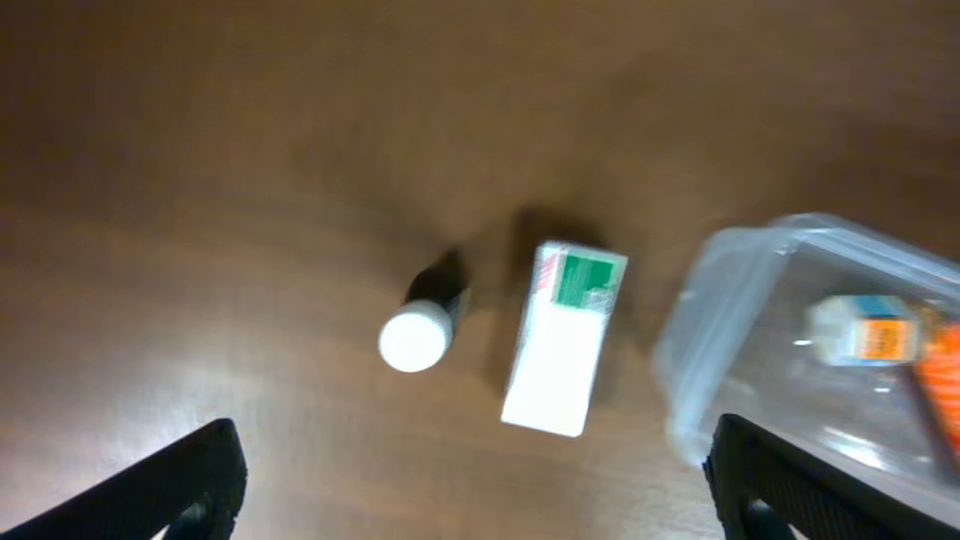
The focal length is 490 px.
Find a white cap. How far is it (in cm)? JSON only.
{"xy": [417, 330], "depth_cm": 22.5}
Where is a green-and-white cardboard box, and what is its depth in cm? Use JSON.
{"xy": [578, 272], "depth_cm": 29.6}
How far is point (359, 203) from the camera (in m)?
0.331
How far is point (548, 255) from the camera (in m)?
0.296
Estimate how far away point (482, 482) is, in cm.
35.6
